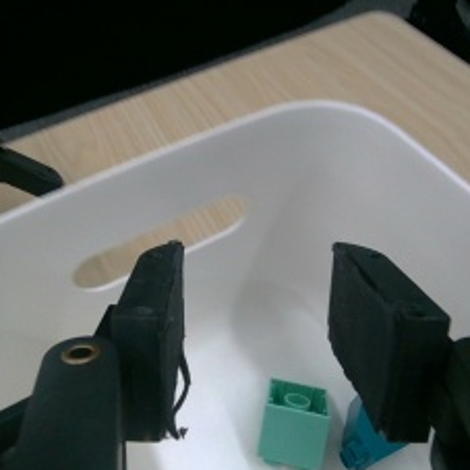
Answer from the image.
**Question:** Panning which way, left or right, would be a mistake if you want the white bin near (444, 195) centred in the shot?
**Answer:** left

**Question:** To find the white bin near (444, 195) in a copy of this photo rotated 180 degrees, should you look on the right or left?
**Answer:** left

